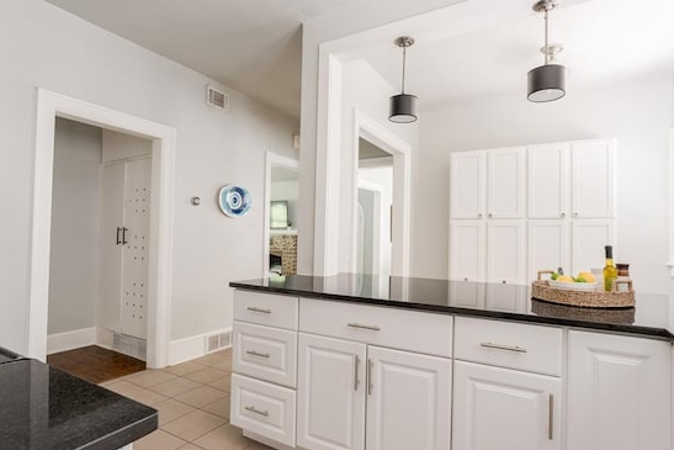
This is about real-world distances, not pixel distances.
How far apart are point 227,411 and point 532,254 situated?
2927mm

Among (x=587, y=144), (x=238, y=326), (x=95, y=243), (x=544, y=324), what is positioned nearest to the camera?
(x=544, y=324)

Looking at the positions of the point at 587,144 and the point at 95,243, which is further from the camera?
the point at 95,243

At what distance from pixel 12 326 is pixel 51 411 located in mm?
2317

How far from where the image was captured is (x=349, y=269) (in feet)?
9.77

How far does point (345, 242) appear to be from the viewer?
9.63 feet

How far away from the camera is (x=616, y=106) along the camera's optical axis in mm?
3545

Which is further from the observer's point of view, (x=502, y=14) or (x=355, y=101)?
(x=355, y=101)

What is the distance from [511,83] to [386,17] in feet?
6.09

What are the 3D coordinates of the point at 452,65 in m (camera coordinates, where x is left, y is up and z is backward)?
(-1.02, 1.40, -3.30)

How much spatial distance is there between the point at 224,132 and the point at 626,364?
12.0 ft

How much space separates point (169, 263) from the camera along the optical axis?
325 centimetres

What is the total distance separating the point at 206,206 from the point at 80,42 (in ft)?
5.12

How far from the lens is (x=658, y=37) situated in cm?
279

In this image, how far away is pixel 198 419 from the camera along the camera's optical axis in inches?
91.8

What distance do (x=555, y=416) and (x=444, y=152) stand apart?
3.45m

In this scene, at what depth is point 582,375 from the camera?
1260mm

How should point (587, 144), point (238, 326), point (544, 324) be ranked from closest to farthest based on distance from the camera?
1. point (544, 324)
2. point (238, 326)
3. point (587, 144)

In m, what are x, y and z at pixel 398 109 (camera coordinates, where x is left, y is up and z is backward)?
(-0.46, 0.85, -2.76)

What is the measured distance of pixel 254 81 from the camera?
3.74m

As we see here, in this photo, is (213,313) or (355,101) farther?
(213,313)

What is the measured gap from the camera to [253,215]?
13.7 feet

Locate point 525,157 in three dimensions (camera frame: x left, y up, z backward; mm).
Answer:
(-1799, 643, -3533)
